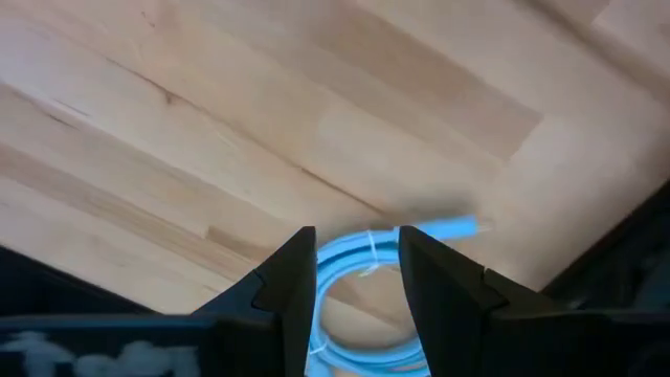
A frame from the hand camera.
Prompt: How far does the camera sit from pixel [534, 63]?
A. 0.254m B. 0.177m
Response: B. 0.177m

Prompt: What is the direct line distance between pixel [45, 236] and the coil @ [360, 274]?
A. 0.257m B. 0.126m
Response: A. 0.257m

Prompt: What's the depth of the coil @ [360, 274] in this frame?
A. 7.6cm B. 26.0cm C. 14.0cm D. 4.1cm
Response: B. 26.0cm

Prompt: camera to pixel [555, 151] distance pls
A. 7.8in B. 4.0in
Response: A. 7.8in

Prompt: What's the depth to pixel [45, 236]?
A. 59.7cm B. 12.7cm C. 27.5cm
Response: C. 27.5cm

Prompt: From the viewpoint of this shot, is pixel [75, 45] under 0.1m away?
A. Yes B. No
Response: B. No

